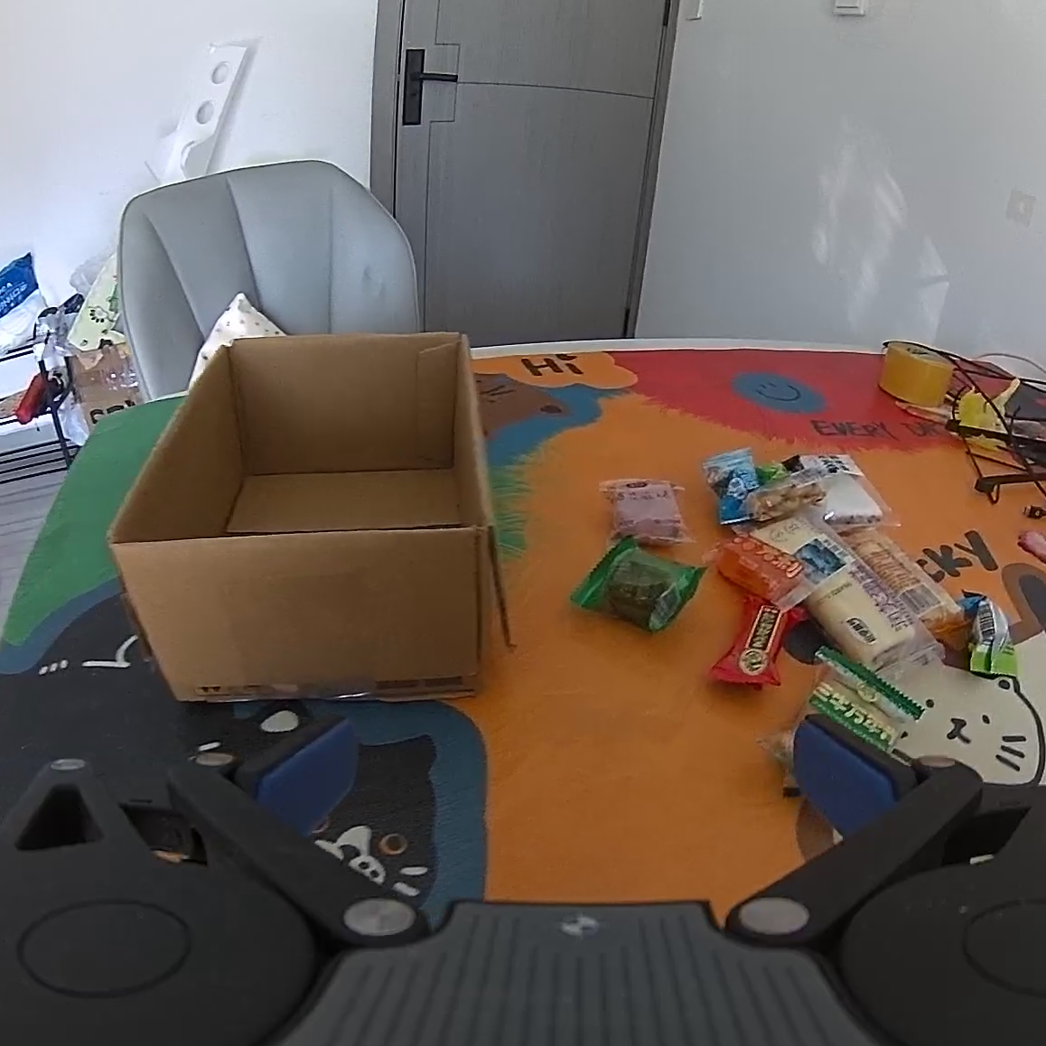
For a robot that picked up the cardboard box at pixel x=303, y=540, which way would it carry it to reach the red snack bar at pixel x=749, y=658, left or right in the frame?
right

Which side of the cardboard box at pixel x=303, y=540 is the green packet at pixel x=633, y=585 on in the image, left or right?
right

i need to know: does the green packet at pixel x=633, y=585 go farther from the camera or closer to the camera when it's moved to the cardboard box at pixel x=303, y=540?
closer

